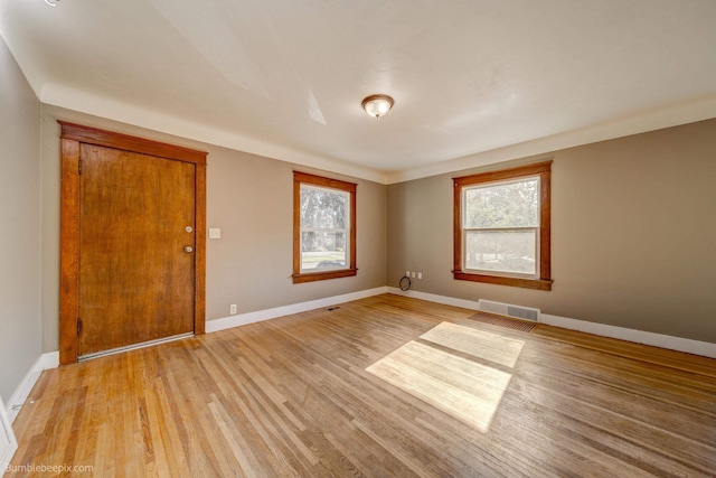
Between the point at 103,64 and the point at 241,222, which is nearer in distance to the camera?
the point at 103,64

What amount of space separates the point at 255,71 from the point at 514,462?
3054 millimetres

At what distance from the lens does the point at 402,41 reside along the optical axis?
70.2 inches

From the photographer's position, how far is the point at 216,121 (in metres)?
2.99

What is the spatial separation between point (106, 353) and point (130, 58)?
264 centimetres

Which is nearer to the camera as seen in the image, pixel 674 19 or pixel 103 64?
pixel 674 19

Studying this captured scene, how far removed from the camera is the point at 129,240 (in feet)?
8.78

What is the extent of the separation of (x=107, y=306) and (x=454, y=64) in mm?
3823

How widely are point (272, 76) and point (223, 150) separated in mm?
1552

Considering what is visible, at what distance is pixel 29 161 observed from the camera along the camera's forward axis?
2047 mm

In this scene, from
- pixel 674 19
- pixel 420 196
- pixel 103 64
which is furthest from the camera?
pixel 420 196

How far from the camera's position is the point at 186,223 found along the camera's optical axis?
3031 millimetres

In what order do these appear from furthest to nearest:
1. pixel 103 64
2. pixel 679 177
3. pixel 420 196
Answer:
pixel 420 196 → pixel 679 177 → pixel 103 64

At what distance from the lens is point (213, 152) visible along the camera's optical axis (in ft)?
10.6

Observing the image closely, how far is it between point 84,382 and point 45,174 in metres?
1.80

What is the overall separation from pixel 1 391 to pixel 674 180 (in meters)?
5.80

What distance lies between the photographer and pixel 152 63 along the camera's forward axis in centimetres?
202

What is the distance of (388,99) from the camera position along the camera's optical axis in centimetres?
247

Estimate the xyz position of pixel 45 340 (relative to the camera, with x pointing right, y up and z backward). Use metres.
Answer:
(-2.71, -0.88, -2.27)

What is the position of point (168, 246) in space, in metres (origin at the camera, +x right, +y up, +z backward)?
(-2.12, -0.09, -2.92)

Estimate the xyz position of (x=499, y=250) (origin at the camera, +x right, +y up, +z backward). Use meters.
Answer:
(2.19, -0.17, -4.04)

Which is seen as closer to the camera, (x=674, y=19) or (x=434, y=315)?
(x=674, y=19)

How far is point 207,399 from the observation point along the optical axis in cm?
187
